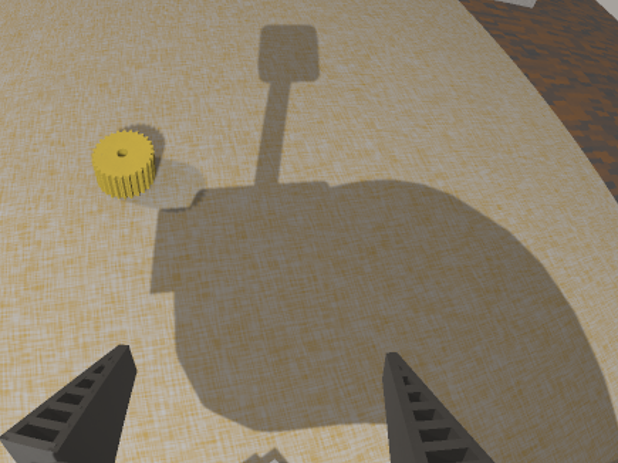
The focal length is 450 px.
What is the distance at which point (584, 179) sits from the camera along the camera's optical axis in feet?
1.36

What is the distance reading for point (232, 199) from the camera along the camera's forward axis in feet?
1.03

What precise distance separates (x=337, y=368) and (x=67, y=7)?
1.526 ft

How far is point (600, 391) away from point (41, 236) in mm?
422

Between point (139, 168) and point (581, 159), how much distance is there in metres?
0.44

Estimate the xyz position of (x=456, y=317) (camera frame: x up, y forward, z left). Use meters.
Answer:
(-0.060, 0.297, -0.102)

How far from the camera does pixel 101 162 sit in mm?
281

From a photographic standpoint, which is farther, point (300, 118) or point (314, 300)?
point (300, 118)

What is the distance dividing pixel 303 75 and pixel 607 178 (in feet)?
7.03

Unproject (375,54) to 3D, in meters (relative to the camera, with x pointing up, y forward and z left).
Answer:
(0.189, 0.453, -0.071)

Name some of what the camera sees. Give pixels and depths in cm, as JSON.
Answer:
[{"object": "gear", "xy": [124, 164], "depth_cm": 28.4}]

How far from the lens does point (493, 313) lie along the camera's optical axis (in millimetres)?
304

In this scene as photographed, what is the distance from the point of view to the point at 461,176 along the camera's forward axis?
1.226 feet

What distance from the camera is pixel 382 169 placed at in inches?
14.14

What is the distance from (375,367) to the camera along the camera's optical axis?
0.27 m

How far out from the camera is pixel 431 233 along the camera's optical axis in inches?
13.10
